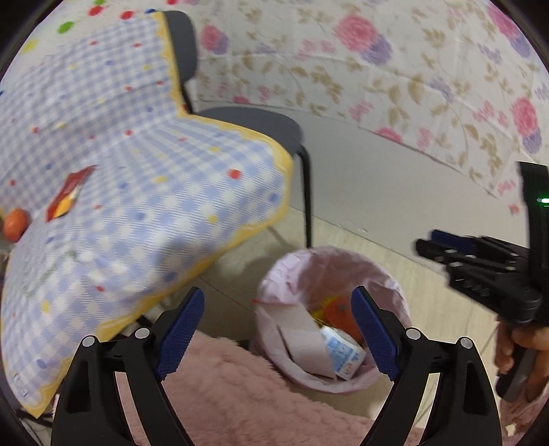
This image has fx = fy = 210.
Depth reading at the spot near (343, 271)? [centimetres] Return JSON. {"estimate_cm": 42.1}
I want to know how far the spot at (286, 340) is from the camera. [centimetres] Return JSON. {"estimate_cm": 34.5}
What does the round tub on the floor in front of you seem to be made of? Pink plastic
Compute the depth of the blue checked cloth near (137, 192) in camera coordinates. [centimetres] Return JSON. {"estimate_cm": 22.0}
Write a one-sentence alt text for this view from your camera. A robot gripper reaches over a pink tub holding a few items, beside a table covered with a checked cloth.
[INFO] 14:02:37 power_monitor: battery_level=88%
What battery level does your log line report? 88%
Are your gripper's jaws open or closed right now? Wide open
